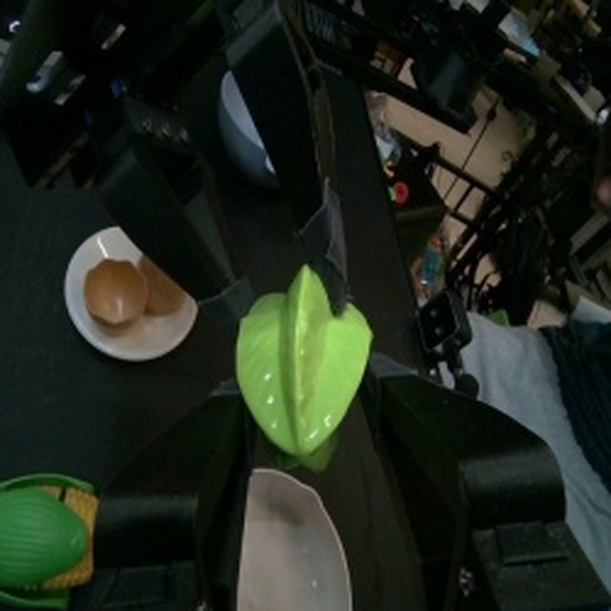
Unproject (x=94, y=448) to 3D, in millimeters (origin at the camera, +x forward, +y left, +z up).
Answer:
(256, 143, -73)

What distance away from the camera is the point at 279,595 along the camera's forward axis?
25.6 cm

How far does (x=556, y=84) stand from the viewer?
1.065 metres

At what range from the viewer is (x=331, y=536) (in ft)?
0.844

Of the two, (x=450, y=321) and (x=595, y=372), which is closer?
(x=450, y=321)

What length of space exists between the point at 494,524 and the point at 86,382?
278mm

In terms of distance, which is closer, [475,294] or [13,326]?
[13,326]

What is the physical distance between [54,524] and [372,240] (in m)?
0.392

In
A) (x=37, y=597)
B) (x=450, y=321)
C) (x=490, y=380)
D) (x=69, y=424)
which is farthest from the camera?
(x=490, y=380)

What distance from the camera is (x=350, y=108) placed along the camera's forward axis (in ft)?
2.012

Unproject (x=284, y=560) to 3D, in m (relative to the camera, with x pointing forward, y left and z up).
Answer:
(0.263, 0.014, -0.133)

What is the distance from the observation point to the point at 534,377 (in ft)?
2.416

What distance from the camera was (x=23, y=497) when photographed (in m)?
0.192

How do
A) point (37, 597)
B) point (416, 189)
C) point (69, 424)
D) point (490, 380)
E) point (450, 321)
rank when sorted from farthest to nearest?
point (416, 189) > point (490, 380) > point (450, 321) > point (69, 424) > point (37, 597)

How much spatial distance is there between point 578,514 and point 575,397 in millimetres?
171

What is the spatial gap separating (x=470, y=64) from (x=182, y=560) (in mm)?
786

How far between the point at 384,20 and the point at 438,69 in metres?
0.163

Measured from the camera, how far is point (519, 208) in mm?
1646

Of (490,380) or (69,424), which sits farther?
(490,380)

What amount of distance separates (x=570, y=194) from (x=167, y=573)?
278.9 cm

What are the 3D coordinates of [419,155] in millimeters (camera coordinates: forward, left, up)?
(1051, -312, 309)

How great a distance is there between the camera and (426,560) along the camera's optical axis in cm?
10.1

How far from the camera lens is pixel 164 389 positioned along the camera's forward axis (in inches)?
11.53
